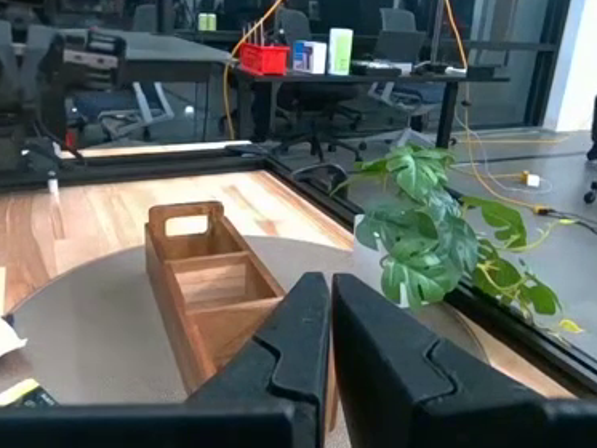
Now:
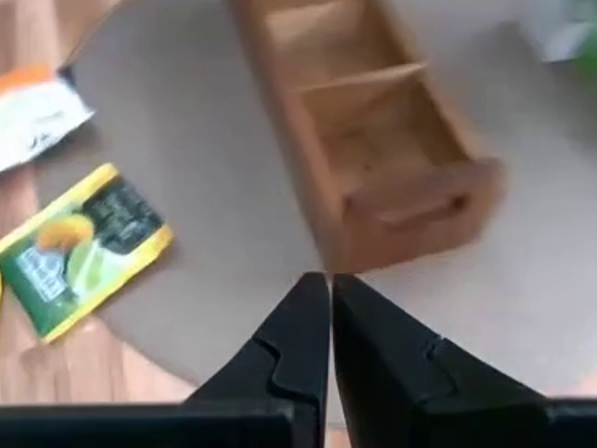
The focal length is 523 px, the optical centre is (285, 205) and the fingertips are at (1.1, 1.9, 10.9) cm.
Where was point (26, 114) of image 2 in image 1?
out of view
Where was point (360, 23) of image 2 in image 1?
[246, 280]
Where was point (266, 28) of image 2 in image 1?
[174, 275]
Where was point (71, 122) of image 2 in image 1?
[5, 348]
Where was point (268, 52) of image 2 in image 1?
[173, 289]
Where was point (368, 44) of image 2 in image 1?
[250, 292]
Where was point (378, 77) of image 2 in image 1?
[251, 303]
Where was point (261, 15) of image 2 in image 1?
[171, 272]
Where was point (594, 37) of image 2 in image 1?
[391, 271]
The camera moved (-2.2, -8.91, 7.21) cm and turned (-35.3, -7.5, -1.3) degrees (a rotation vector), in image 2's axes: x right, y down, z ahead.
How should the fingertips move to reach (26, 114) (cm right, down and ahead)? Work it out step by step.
Same point in image 1: out of view, so can't triangulate
Depth by eye ≈ 30.3 cm
Right of the camera = (x - centre x) · depth / focal length = (26 - 285) · 30.3 / 523 = -15.0 cm
Down from the camera = (y - centre y) · depth / focal length = (114 - 205) · 30.3 / 523 = -5.3 cm
From the fingertips = (right, down, depth) - fingertips = (-15.0, -5.3, 30.3) - (1.1, 1.9, 10.9) = (-16.1, -7.2, 19.4) cm
Is that point where the fingertips would close? no
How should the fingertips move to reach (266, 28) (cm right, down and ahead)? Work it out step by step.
Same point in image 1: (174, 275)
Lens distortion: small
Corrected for the turn = (174, 275) rotated by (35.3, 7.5, 1.3) degrees = (240, -70)
Shift in y = -70 - 28 = -98 px
Pixels from centre = -70 - 205 = -275 px
Depth = (focal length · move down - pixels from centre · move ahead) / shift = (523 · (-8.91) - (-275) · 7.21) / (-98) = (-4659.93 - (-1982.75)) / (-98) = -2677.18 / (-98) = 27.3 cm
Right of the camera = (x - centre x) · depth / focal length = (266 - 285) · 27.3 / 523 = -1.0 cm
Down from the camera = (y - centre y) · depth / focal length = (28 - 205) · 27.3 / 523 = -9.2 cm
From the fingertips = (right, down, depth) - fingertips = (-1.0, -9.2, 27.3) - (1.1, 1.9, 10.9) = (-2.1, -11.1, 16.4) cm
Is that point where the fingertips would close? no
